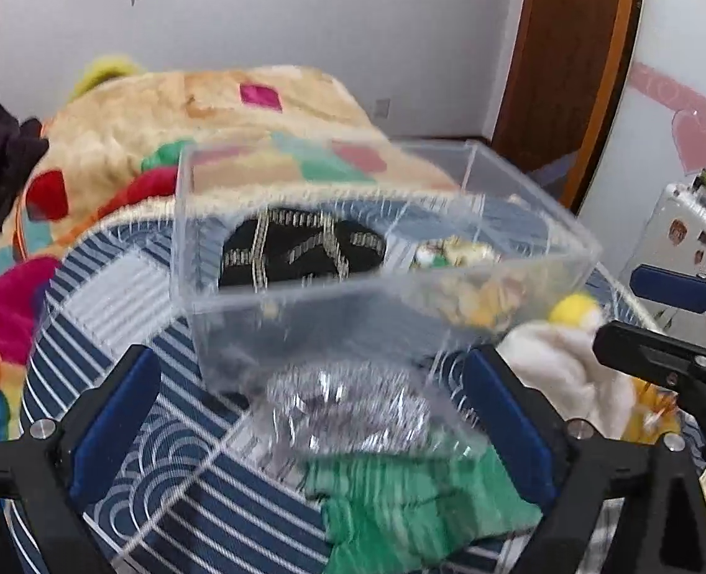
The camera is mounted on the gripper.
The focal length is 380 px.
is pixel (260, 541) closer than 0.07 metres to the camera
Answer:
no
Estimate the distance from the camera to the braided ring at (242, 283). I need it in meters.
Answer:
can't see any braided ring
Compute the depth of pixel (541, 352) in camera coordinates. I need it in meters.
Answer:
0.180 metres
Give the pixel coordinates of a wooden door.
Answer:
(572, 2)
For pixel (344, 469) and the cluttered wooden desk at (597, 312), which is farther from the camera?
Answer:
not in view
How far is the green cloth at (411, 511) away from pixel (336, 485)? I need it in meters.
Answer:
0.035 metres
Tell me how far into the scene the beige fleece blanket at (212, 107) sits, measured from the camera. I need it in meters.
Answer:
0.601 metres
